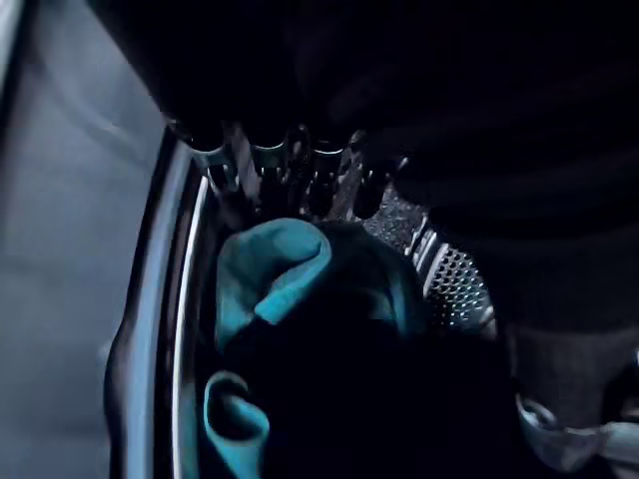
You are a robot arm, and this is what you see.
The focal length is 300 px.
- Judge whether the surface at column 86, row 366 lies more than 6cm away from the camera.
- Yes.
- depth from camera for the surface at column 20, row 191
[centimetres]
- The camera sees the surface at column 20, row 191 at a depth of 8.2cm.
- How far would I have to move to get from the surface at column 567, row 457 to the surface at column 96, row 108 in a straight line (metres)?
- In the real scene, the surface at column 567, row 457 and the surface at column 96, row 108 are separated by 0.164m, point to point.
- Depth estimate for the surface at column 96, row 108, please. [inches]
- Seen from the camera, the surface at column 96, row 108 lies at a depth of 3.4in.
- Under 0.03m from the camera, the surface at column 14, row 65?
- No.
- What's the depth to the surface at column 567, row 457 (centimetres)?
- In camera coordinates, the surface at column 567, row 457 has a depth of 8.2cm.
